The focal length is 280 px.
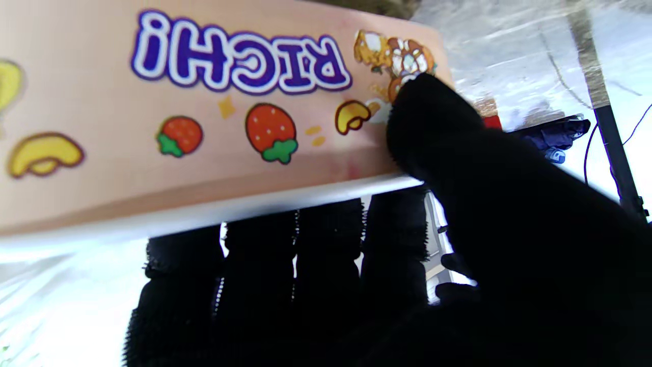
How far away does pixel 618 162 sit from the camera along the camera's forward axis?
769 millimetres

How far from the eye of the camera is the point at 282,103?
0.084 metres

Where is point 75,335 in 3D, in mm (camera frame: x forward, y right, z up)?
(477, -423, -267)

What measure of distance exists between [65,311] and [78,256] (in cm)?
9.4

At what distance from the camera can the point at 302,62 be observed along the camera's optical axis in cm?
8.8

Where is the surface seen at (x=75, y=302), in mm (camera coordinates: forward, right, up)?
(486, -430, -212)

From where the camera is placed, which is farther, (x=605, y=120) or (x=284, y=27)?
(x=605, y=120)

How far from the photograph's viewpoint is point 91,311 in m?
0.497

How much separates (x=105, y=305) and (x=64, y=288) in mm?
72

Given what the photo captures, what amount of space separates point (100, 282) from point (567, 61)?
0.742 metres

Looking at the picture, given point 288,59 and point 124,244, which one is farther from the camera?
point 124,244

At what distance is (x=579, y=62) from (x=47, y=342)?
818 mm

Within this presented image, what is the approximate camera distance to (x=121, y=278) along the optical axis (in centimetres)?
53.2

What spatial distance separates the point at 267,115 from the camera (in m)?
0.081

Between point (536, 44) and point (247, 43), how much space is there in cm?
21.4

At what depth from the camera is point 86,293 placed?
0.497m

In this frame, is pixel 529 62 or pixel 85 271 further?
pixel 85 271

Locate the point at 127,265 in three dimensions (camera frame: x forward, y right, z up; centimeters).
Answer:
(54.1, -37.2, -16.1)

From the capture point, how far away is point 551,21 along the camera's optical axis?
0.532 feet

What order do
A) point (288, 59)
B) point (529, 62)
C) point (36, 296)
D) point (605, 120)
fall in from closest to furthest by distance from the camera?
point (288, 59)
point (529, 62)
point (36, 296)
point (605, 120)

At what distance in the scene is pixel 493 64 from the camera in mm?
214

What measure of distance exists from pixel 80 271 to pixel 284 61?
621 mm

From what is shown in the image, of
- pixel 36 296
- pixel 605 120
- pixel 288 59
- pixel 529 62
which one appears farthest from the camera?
pixel 605 120
